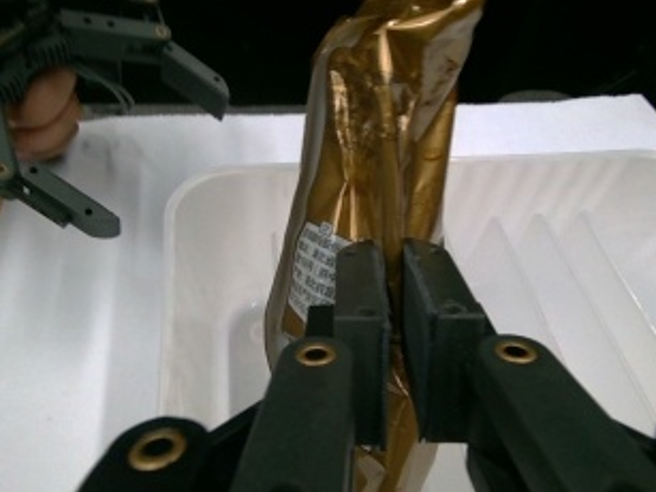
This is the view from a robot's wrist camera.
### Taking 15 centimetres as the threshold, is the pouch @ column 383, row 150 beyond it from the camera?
No.

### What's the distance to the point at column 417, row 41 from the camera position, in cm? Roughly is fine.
11 centimetres.

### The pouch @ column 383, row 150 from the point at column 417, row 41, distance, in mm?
26 millimetres.

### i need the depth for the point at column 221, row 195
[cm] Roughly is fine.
19 centimetres.

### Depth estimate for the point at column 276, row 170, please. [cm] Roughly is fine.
19 centimetres.

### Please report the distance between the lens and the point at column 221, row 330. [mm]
246 millimetres.

